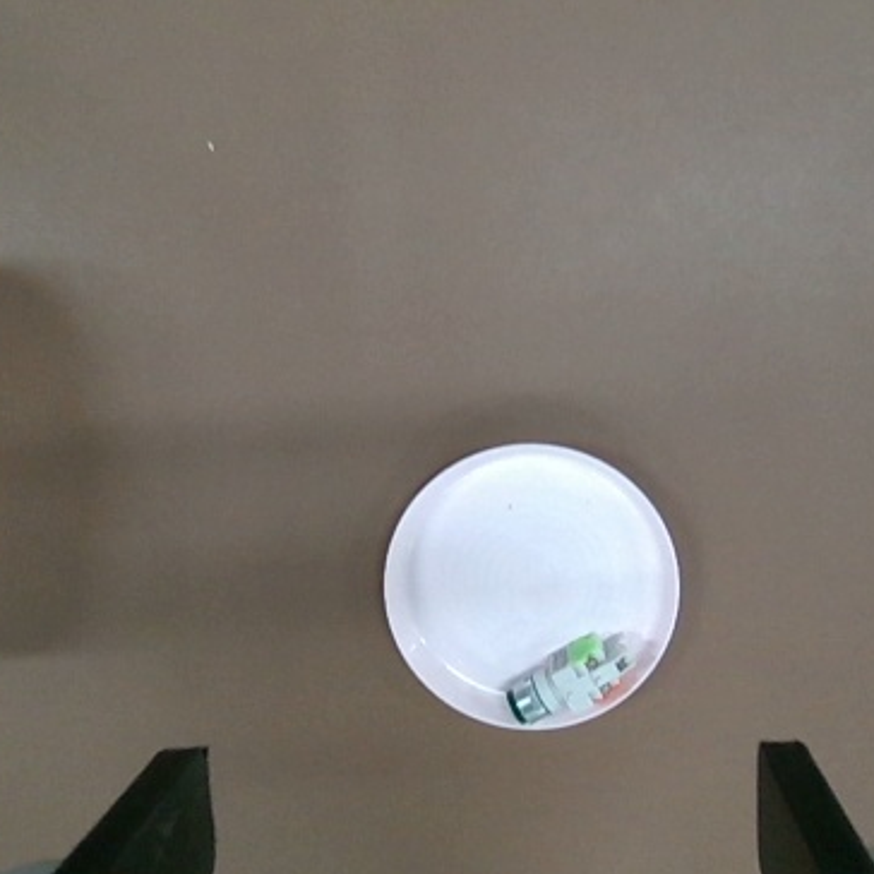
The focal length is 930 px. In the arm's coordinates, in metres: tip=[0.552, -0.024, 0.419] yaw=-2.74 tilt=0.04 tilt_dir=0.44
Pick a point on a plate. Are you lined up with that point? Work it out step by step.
Plate: pixel (527, 551)
Going straight down, the gripper lands at: (549, 443)
Error right in the image ≈ -0.016 m
Error up in the image ≈ -0.071 m
Image right, in the arm's axes = (cos(yaw), sin(yaw)) = (cos(-2.74), sin(-2.74)) = (-0.920, -0.391)
Image up, in the arm's axes = (-sin(yaw), cos(yaw)) = (0.391, -0.920)
Move = error right × image right + error up × image up = -0.016 × (-0.920, -0.391) + (-0.071) × (0.391, -0.920) = (-0.013, 0.072) m
New position = tip + move = (0.552, -0.024) + (-0.013, 0.072) = (0.539, 0.048) m
Length of the move = √((-0.013)² + 0.072²) = 0.073 m
Lined up (within 0.02 m)? 0.073 ≥ 0.02, so no
